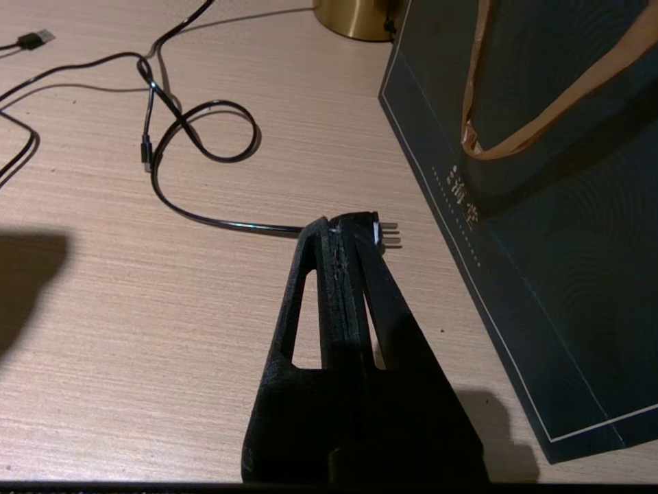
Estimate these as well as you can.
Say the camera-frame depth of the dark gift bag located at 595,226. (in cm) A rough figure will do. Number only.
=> 21
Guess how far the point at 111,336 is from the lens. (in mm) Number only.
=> 261
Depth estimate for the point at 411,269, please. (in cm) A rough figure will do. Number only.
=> 32
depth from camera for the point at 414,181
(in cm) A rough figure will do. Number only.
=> 36
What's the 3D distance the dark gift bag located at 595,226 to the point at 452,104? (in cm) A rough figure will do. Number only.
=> 13
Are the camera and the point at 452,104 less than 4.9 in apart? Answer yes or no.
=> No.
